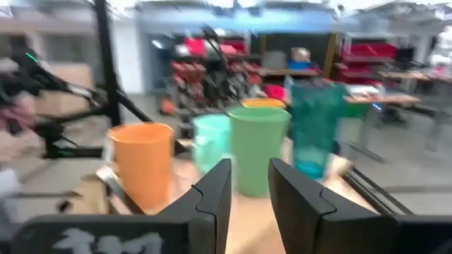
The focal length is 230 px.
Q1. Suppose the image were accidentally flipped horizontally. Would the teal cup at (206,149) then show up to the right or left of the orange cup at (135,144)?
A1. left

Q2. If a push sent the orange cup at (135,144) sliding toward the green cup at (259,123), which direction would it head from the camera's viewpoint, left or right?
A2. right

